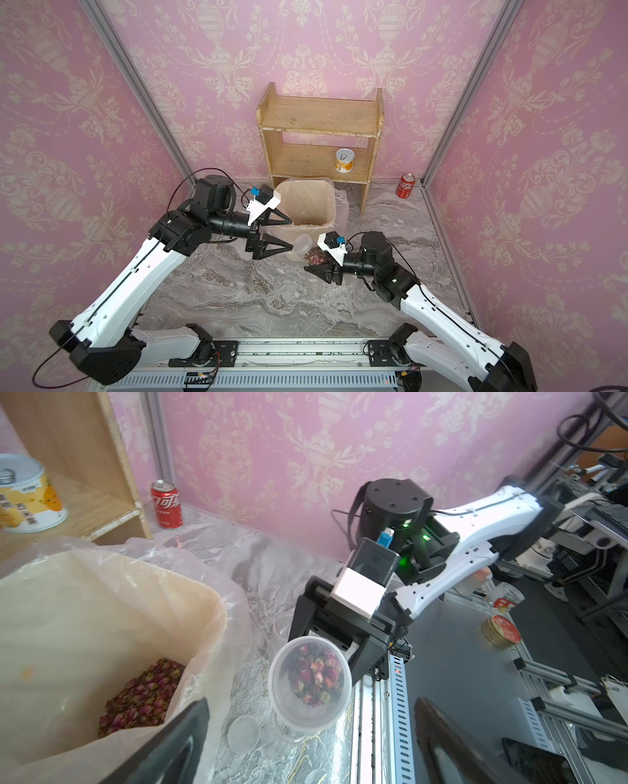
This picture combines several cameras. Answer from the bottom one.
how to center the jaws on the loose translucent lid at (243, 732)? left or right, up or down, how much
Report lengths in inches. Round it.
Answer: Move the gripper 5in left and 12in down.
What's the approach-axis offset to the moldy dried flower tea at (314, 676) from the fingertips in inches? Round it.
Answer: About 2in along the axis.
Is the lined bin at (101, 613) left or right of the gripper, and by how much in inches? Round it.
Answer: About 11in left.
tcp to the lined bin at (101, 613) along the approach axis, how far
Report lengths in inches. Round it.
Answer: 7in along the approach axis.
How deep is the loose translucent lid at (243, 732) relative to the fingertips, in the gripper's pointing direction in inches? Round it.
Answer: That'd be 7in.
